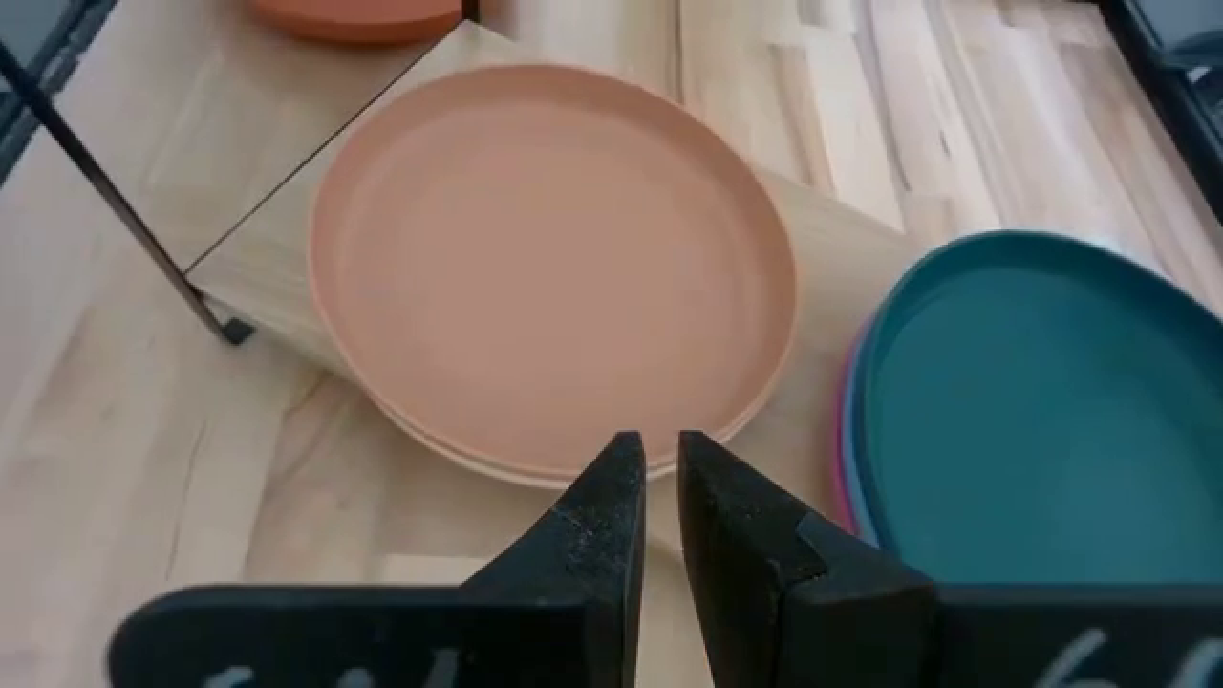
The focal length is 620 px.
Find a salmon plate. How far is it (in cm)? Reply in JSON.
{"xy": [555, 249], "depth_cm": 26.0}
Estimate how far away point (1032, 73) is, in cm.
47.6
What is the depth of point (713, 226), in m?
0.273
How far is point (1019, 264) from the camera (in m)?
0.263
